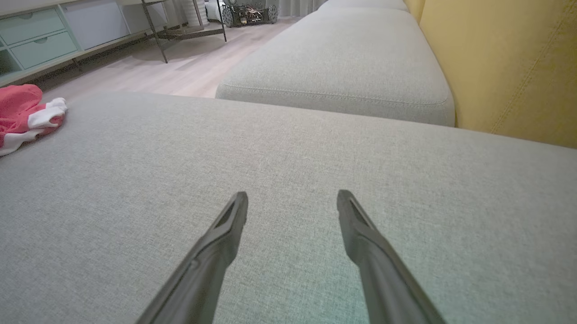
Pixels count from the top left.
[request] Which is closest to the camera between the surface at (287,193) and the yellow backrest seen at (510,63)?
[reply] The surface at (287,193)
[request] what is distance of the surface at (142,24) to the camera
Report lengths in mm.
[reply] ~2130 mm
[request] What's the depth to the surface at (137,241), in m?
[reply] ~0.175 m
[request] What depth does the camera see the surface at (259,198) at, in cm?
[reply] ~19.8 cm
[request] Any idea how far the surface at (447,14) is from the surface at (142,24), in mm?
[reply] ~2646 mm
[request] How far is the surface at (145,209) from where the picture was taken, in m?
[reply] ~0.197 m
